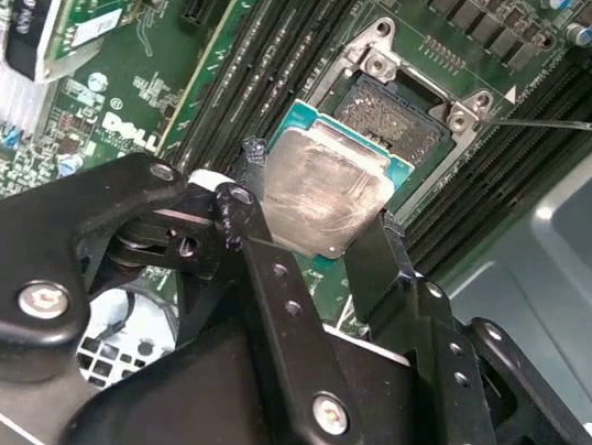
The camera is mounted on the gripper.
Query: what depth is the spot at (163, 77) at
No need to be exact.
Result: I'd say 19 cm.
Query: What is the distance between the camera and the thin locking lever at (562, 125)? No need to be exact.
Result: Around 16 cm.
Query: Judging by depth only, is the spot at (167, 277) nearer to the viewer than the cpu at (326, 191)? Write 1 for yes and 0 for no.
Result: 0
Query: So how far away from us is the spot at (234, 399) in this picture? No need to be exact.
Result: That's 6 cm.
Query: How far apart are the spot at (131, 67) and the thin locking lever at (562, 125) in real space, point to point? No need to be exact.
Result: It's about 17 cm.
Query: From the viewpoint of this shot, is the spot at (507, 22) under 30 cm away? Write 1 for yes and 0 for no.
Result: 1
